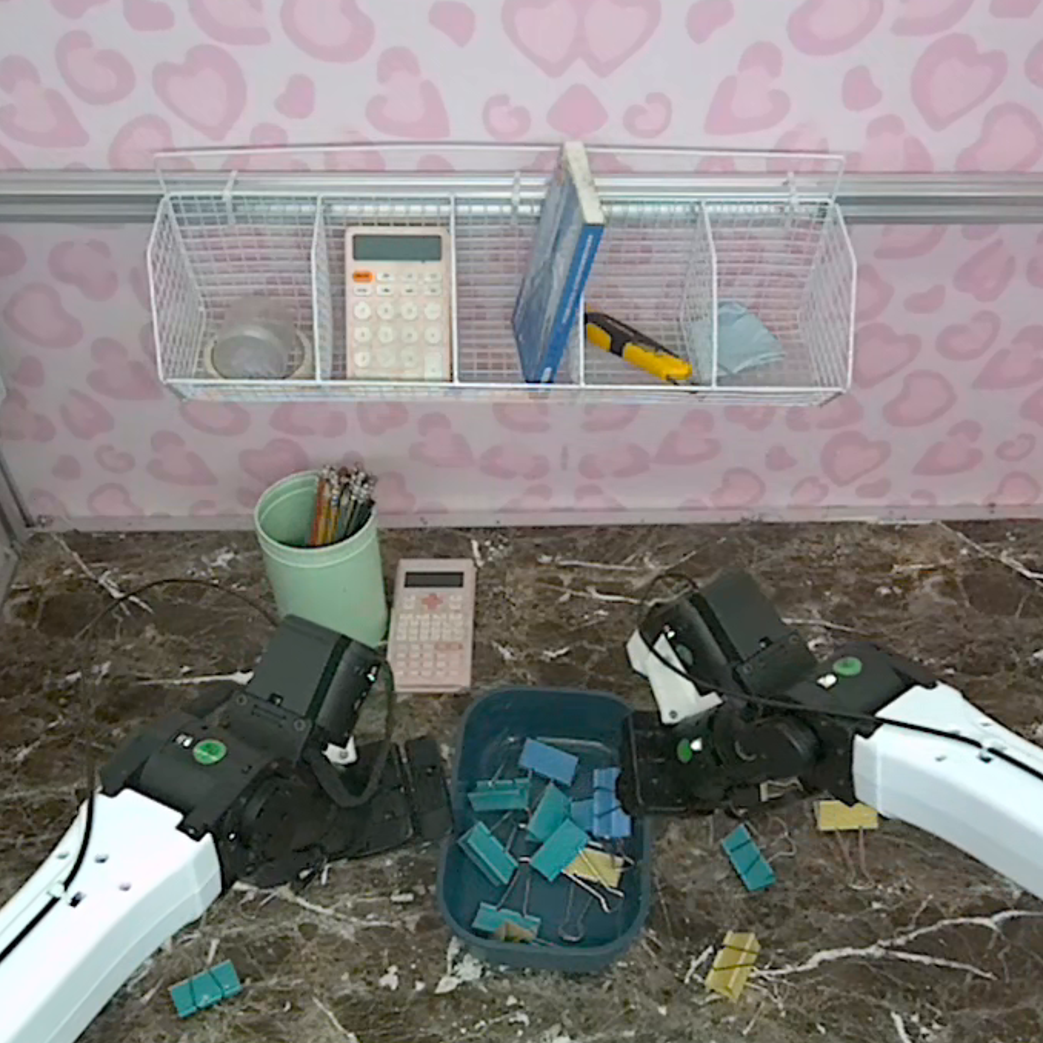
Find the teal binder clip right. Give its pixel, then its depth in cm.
(756, 868), 95.9 cm
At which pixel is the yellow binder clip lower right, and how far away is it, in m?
(739, 949), 0.914 m
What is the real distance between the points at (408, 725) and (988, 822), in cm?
61.4
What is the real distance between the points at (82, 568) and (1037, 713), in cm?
95.7
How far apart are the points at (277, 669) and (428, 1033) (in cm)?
40.1
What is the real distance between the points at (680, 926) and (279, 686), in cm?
47.0
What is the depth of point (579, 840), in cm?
95.0
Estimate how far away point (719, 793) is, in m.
0.744
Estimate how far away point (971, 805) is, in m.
0.551
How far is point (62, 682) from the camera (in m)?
1.105
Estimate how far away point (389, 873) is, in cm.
97.5
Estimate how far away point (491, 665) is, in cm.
111.4
